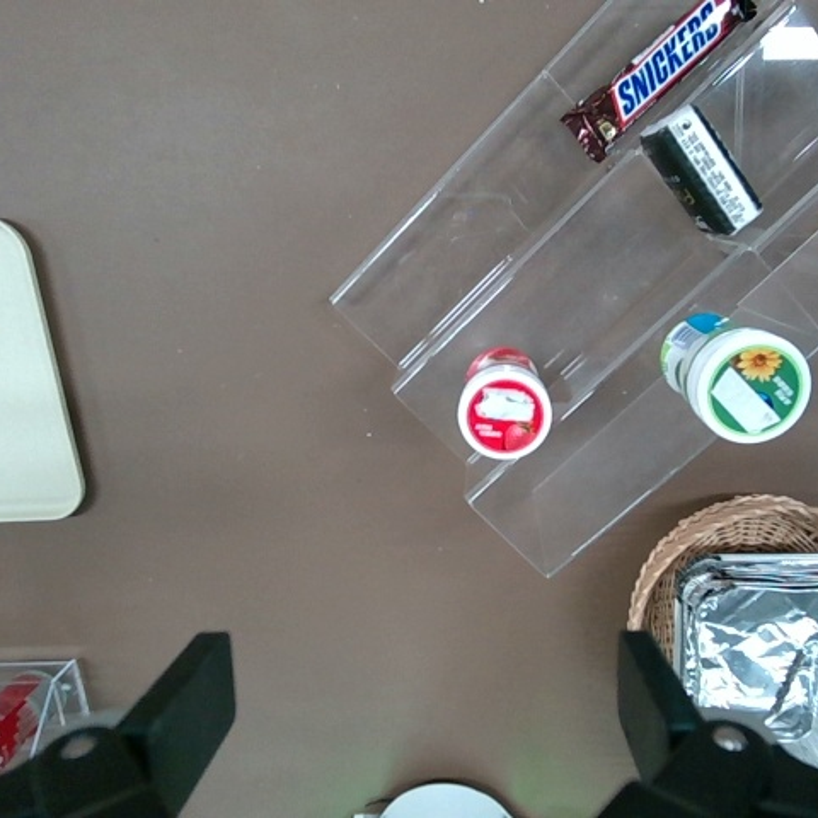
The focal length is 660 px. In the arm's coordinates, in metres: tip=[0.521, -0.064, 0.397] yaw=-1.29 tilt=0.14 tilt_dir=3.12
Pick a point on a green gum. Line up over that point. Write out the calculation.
Green gum: pixel (745, 377)
Spot straight below the gripper: (471, 397)
Gap right in the image: about 0.133 m
Gap up in the image: about 0.023 m
Image right, in the arm's axes = (cos(yaw), sin(yaw)) = (cos(-1.29), sin(-1.29)) = (0.277, -0.961)
Image up, in the arm's axes = (-sin(yaw), cos(yaw)) = (0.961, 0.277)
Move = gap right * image right + gap up * image up = 0.133 * (0.277, -0.961) + 0.023 * (0.961, 0.277) = (0.059, -0.121) m
Goal = tip + move = (0.521, -0.064) + (0.059, -0.121) = (0.580, -0.185) m
Distance to move = sqrt(0.059^2 + (-0.121)^2) = 0.135 m
Lined up already (within 0.02 m)? 0.135 >= 0.02, so no
